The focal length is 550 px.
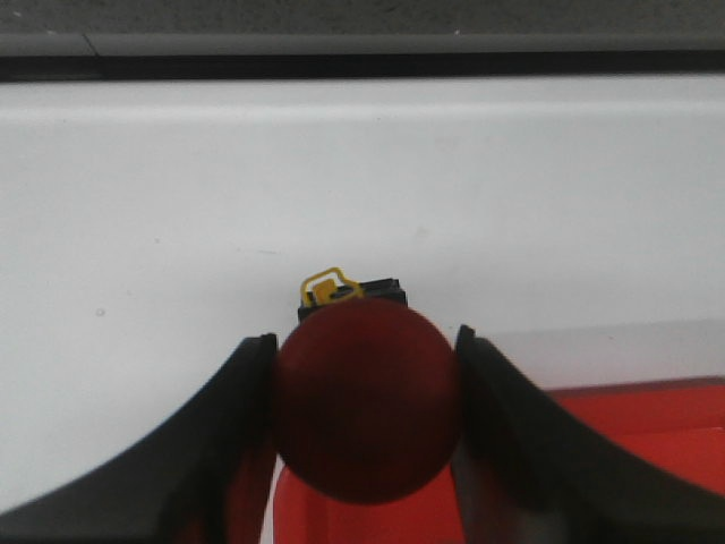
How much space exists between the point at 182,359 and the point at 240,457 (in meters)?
0.202

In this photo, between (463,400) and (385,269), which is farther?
(385,269)

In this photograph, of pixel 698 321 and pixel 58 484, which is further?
pixel 698 321

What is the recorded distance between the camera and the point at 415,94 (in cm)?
30.9

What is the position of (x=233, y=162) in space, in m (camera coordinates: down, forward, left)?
(-0.044, 0.290, 0.068)

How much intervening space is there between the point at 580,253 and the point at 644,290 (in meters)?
0.039

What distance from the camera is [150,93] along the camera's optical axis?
0.290 meters

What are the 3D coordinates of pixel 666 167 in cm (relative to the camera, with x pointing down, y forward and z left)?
(-4.5, 31.8, -17.2)

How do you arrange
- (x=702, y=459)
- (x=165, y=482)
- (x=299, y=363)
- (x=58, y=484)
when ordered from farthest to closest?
(x=702, y=459) > (x=58, y=484) > (x=299, y=363) > (x=165, y=482)

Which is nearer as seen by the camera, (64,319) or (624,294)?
(64,319)

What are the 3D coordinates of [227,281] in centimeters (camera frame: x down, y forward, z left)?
(1.8, 28.1, 6.9)

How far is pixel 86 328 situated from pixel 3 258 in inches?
2.03

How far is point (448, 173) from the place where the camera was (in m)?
0.304

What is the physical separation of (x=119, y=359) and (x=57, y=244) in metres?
0.064

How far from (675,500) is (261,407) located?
65 mm

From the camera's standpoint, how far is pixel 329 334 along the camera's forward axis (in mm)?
104

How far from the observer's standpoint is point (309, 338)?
0.105m

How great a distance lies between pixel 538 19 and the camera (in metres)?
0.241

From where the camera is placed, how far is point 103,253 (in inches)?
10.84

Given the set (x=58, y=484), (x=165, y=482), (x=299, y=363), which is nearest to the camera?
(x=165, y=482)

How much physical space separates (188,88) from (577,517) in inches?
11.05

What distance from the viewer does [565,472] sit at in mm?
69

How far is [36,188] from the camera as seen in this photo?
0.276m
